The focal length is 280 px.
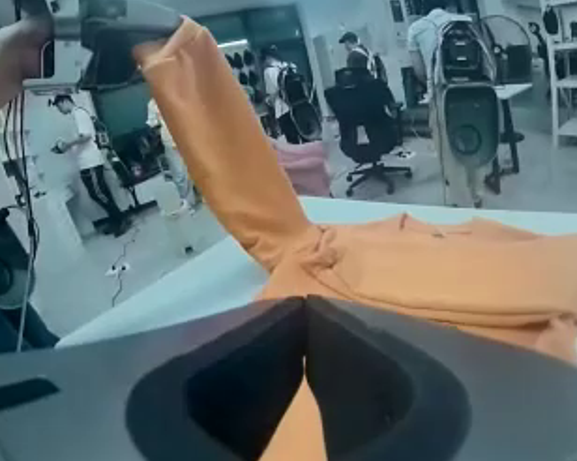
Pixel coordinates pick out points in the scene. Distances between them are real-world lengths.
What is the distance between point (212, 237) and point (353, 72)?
1.866 m

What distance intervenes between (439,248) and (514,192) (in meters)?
2.016

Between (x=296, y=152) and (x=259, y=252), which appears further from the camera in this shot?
(x=296, y=152)

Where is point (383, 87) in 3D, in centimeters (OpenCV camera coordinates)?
(74.5, -109.9, 192.8)

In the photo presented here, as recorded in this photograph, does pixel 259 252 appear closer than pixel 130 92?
Yes

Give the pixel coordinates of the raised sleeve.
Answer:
[223,145]

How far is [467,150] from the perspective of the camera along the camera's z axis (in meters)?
1.360

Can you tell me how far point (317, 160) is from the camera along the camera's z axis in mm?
1773

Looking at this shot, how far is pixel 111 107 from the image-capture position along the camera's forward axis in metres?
3.460

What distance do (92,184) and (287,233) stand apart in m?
3.925

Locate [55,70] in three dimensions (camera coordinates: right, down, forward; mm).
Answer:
(-234, -141, 203)

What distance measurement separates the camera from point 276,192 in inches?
14.89

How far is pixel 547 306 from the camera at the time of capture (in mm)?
217

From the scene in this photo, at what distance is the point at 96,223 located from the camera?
11.769 feet

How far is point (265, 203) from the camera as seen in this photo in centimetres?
38.0

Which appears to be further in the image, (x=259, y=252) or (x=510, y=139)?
(x=510, y=139)

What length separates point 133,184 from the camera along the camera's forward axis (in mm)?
3801

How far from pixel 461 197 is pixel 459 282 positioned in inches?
64.62
